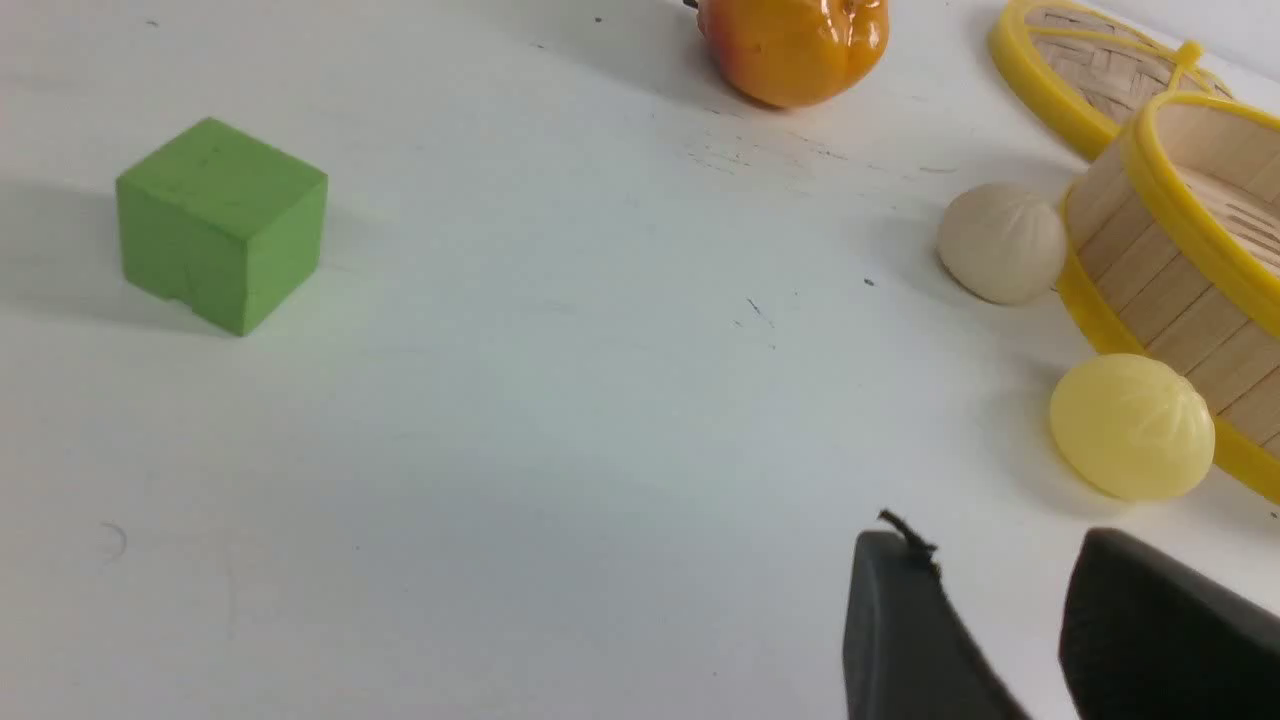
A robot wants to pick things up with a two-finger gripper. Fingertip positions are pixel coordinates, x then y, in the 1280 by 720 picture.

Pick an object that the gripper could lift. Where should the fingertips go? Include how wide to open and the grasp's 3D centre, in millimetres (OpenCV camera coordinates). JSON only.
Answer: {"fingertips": [[1040, 366], [1187, 530]], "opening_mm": 74, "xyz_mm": [165, 26, 323]}

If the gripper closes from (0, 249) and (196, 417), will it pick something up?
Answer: No

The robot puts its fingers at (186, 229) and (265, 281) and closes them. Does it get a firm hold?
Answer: No

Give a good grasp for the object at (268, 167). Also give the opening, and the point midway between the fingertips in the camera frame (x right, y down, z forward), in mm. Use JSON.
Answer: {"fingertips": [[42, 298], [370, 218]], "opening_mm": 87, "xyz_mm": [-111, -31, 241]}

